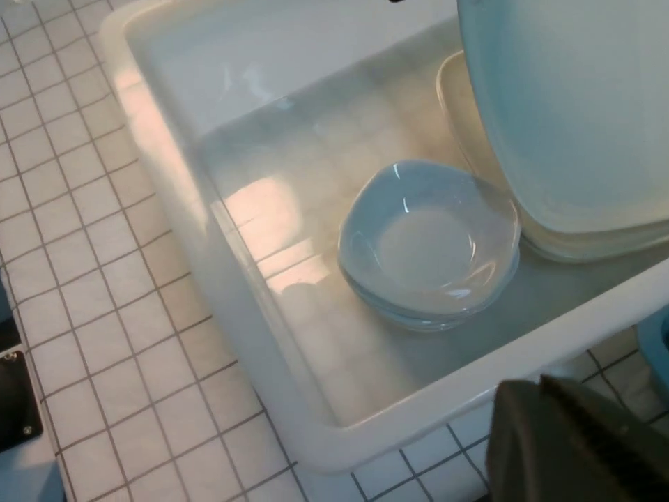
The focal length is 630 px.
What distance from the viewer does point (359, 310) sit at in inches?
20.50

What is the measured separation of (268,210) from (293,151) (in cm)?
6.6

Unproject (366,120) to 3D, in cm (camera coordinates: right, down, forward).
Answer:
(3.0, -12.4, 60.6)

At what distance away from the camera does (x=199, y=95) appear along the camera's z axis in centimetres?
57.6

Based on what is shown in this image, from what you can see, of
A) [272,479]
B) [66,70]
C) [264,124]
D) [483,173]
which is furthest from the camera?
[66,70]

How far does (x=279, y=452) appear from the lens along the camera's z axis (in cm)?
47.9

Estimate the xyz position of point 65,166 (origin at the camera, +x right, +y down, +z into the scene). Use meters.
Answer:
(-0.271, -0.086, 0.631)

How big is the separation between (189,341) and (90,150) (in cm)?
24.4

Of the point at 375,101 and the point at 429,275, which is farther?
the point at 375,101

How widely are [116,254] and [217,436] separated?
7.86 inches

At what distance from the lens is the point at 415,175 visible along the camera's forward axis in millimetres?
503

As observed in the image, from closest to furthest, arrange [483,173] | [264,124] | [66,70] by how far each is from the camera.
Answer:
1. [483,173]
2. [264,124]
3. [66,70]

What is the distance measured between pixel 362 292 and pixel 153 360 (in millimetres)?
190

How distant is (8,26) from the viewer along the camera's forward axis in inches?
29.21

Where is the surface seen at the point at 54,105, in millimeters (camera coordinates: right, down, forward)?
(-301, -156, 672)

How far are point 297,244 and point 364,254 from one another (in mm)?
83

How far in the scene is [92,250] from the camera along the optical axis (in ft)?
1.905

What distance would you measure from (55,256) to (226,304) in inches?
10.92

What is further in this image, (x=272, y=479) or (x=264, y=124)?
(x=264, y=124)

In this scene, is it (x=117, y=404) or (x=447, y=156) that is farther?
(x=447, y=156)

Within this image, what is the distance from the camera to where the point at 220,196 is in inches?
23.00

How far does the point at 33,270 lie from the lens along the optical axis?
57.8 cm

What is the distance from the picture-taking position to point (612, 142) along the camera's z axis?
527 mm
